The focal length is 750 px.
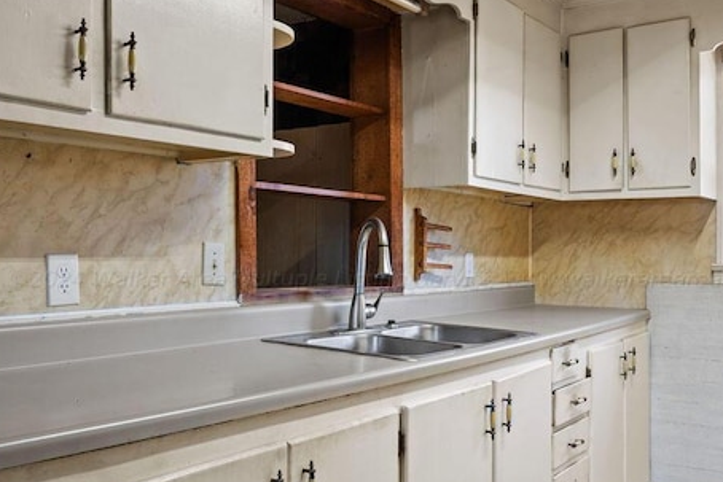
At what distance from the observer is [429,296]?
291 centimetres

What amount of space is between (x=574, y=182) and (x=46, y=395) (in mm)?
2563

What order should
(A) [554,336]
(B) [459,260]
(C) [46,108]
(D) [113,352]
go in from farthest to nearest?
(B) [459,260] > (A) [554,336] > (D) [113,352] > (C) [46,108]

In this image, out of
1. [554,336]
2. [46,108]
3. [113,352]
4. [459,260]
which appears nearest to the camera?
[46,108]

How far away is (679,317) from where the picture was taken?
3293 mm

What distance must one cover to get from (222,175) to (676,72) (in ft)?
6.66

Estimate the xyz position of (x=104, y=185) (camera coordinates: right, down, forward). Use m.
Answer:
(-0.62, -0.13, 1.88)

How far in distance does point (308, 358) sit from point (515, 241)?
2048 mm

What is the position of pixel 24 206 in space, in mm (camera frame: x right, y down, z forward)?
(-739, -75, 1726)

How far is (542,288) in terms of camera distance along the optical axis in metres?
3.73

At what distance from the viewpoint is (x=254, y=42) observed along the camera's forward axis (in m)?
1.84

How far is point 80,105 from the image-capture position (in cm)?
149

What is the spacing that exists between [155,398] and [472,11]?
1.94 metres

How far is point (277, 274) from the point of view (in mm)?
3342

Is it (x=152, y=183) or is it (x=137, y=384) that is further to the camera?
(x=152, y=183)

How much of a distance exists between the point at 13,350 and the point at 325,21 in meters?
1.84

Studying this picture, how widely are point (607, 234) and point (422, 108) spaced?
1257 mm

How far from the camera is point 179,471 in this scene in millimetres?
1244

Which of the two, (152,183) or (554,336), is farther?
(554,336)

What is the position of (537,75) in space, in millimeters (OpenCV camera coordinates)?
(740, -695, 3162)

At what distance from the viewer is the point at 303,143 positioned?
3.36 meters

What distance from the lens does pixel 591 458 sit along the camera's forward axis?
2.70 m
